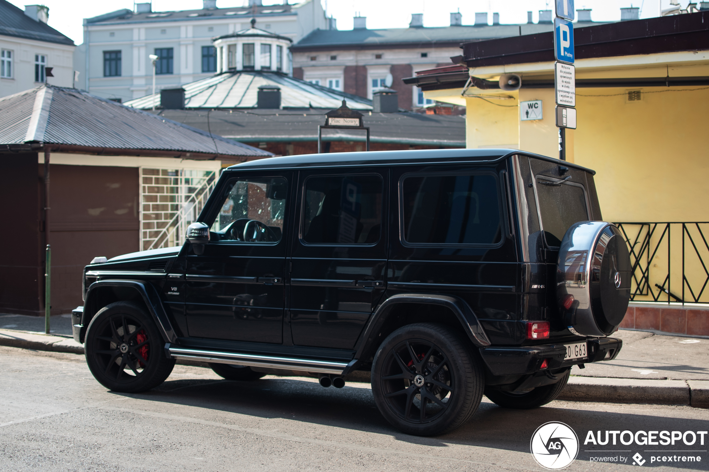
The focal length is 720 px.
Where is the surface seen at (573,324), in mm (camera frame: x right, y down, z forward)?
(1462, 592, 4793)

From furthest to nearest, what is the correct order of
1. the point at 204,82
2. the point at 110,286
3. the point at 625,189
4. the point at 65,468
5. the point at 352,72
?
the point at 352,72, the point at 204,82, the point at 625,189, the point at 110,286, the point at 65,468

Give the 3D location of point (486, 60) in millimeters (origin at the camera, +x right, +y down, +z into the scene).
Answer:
(1780, -2365, 9656)

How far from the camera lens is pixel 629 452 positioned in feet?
15.4

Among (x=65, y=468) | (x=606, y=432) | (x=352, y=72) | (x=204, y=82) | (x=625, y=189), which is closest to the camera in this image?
(x=65, y=468)

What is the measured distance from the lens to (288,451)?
4.68 metres

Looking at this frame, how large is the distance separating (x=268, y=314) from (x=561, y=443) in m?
2.35

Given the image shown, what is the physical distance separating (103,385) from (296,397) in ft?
5.71

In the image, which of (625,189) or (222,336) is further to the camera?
(625,189)

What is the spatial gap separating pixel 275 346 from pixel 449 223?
1.71 m

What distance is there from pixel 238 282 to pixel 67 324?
18.6ft

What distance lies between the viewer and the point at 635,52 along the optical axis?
28.2ft

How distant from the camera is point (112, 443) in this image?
4.81 meters

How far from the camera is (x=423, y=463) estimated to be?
4.44 metres

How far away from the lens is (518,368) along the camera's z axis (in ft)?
15.2

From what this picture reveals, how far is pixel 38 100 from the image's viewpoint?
1214 centimetres

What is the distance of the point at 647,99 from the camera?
33.2 feet

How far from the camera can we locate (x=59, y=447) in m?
4.70

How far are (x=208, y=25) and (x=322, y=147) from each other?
37.2 metres

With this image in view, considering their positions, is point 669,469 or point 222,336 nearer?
point 669,469

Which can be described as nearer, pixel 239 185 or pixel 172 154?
pixel 239 185

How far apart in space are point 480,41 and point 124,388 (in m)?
6.41

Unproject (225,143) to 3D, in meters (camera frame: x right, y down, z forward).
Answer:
(-2.64, -1.88, 14.60)
